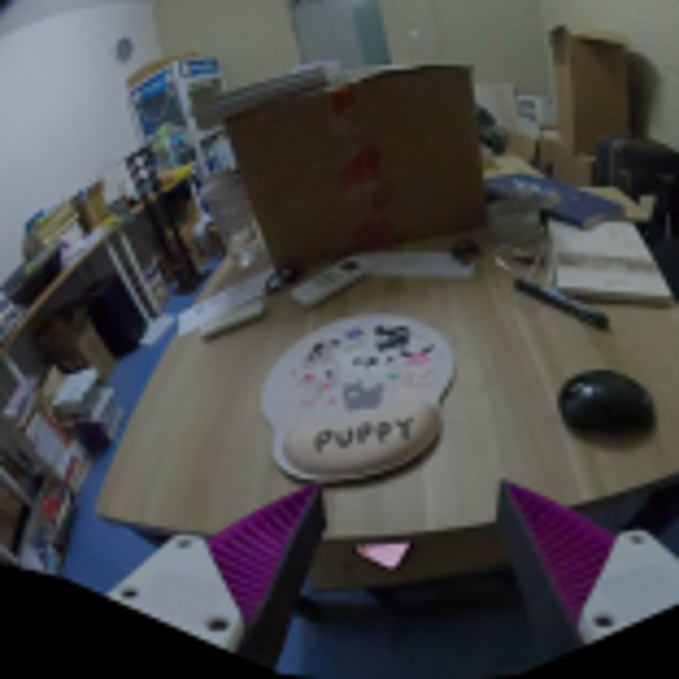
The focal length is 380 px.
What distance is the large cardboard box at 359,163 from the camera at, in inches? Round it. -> approx. 23 in
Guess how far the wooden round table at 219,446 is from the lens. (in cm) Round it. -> approx. 42 cm
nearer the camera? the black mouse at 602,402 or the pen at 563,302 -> the black mouse
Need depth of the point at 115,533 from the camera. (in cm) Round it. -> approx. 116 cm
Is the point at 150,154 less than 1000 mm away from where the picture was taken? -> no
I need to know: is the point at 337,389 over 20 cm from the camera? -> yes
